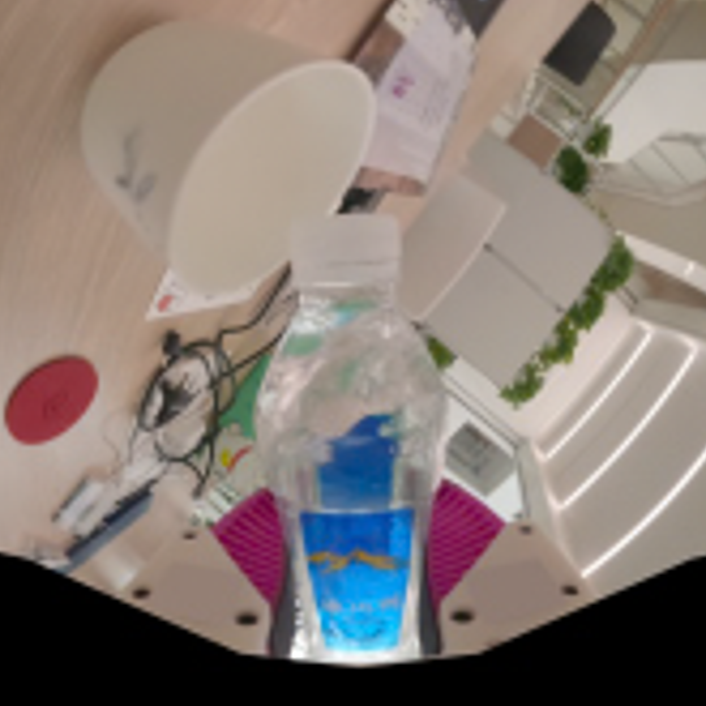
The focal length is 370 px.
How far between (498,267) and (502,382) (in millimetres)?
909

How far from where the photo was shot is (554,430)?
6816 millimetres

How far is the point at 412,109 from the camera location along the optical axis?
30.6cm

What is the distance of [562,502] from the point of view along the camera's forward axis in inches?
216.12

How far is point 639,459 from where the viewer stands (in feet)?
15.17

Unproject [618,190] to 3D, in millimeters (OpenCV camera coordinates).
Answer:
(4688, -2782, 4857)

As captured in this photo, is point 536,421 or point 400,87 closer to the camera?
point 400,87

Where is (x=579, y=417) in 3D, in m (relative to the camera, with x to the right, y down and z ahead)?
(4.633, 1.398, 6.592)

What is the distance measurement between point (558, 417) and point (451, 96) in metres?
7.73

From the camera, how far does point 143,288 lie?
22.6cm

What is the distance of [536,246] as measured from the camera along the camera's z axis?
2498mm

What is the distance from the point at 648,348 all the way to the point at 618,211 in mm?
2994

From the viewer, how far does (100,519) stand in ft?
1.26

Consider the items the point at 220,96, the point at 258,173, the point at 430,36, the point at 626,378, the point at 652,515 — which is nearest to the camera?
the point at 220,96

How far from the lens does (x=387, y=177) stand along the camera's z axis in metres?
0.34

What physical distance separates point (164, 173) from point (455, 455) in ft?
25.88

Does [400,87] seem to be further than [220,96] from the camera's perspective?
Yes

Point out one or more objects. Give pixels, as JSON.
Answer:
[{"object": "blue label", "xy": [357, 451]}]
